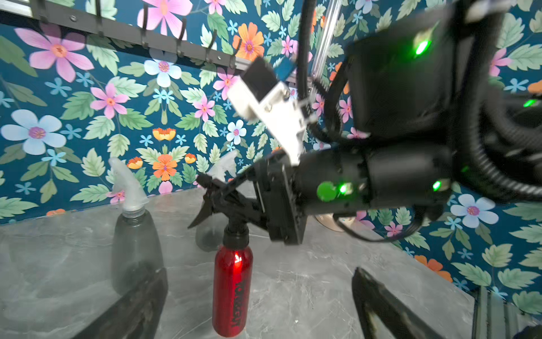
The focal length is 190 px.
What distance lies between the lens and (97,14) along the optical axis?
1.187ft

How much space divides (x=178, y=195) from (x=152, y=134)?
19.3 centimetres

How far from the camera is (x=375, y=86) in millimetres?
114

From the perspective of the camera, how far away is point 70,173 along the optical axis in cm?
45.9

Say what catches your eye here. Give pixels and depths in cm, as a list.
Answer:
- black spray nozzle (223, 202): 20.2 cm
- slim red spray bottle (231, 287): 21.8 cm

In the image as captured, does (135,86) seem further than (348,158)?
Yes

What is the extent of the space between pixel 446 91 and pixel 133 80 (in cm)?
57.2

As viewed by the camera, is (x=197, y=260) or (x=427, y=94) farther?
(x=197, y=260)

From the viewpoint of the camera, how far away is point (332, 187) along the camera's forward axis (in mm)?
145

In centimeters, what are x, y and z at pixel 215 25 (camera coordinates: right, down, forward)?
(-12.2, -35.9, 49.8)

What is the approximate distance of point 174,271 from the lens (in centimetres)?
38.7

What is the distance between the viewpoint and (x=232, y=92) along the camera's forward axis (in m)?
0.164

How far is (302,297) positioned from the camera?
1.301 ft

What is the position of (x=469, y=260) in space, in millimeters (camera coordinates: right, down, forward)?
(574, 232, 519)

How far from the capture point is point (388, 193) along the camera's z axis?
0.132 metres

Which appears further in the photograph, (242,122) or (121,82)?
(242,122)

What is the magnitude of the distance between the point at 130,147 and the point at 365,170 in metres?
0.580

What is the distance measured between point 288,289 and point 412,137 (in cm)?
38.4
